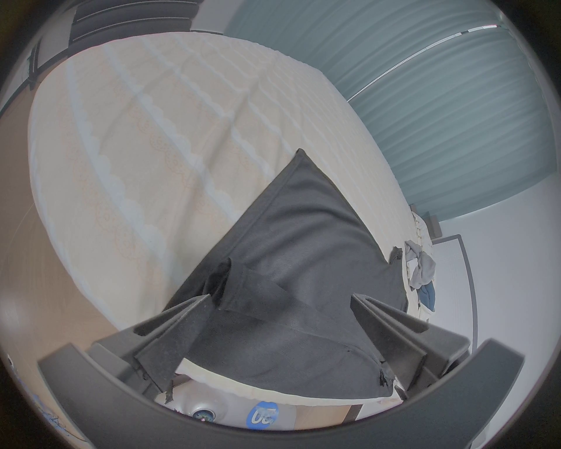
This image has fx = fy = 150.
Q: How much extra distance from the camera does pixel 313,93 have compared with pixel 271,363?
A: about 0.316 m
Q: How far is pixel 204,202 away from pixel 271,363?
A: about 0.170 m
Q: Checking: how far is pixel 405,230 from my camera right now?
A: about 0.682 m
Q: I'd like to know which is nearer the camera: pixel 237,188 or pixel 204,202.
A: pixel 204,202
